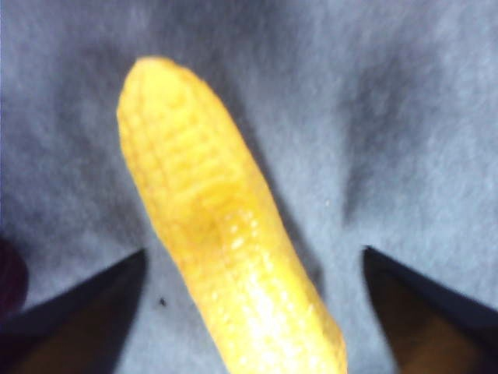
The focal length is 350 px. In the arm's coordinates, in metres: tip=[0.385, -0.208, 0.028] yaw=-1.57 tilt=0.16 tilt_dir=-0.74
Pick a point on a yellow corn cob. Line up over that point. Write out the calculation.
Yellow corn cob: pixel (205, 192)
Going straight down, the gripper lands at: (254, 259)
Error right in the picture ≈ -0.016 m
Error up in the picture ≈ 0.033 m
Picture right, in the arm's axes = (cos(yaw), sin(yaw)) = (cos(-1.57), sin(-1.57)) = (0.001, -1.000)
Picture up, in the arm's axes = (-sin(yaw), cos(yaw)) = (1.000, 0.001)
Move = error right × picture right + error up × picture up = -0.016 × (0.001, -1.000) + 0.033 × (1.000, 0.001) = (0.033, 0.016) m
Target = tip + move = (0.385, -0.208) + (0.033, 0.016) = (0.418, -0.192) m
Distance to move = √(0.033² + 0.016²) = 0.037 m
Lined up before the move (within 0.02 m)? 0.037 ≥ 0.02, so no
